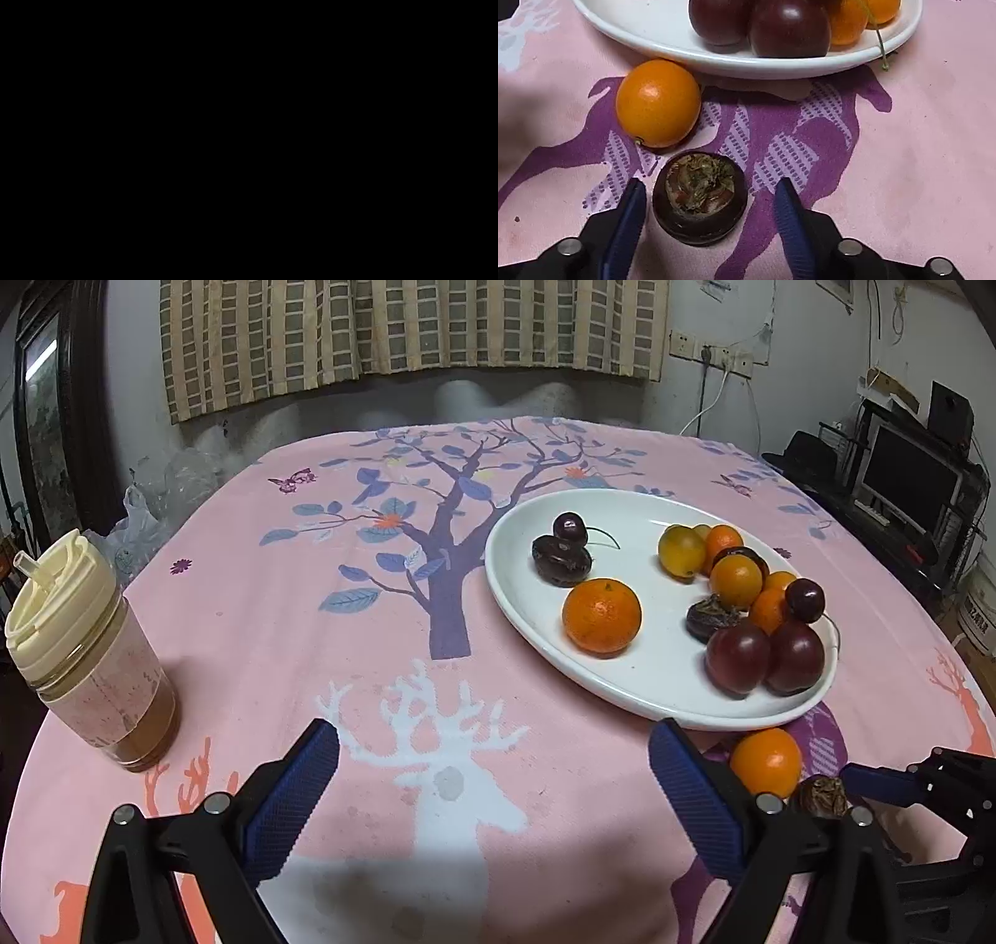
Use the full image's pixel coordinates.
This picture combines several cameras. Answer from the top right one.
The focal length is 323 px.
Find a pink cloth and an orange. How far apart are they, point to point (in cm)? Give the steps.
Pink cloth: at (944, 145), depth ≈ 13.9 cm
Orange: at (658, 102), depth ≈ 13.1 cm
Offset across the image ≈ 14.8 cm
Depth offset = 13.9 - 13.1 = 0.8 cm
Straight-line distance = √(offset across the image² + depth offset²) = √(14.8² + 0.8²) = 14.8 cm
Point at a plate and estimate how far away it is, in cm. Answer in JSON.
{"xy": [616, 9], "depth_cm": 20.3}
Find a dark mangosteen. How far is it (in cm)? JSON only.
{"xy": [700, 204], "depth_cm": 11.2}
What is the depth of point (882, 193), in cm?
12.8
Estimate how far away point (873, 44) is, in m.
0.179
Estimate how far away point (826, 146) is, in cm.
14.4
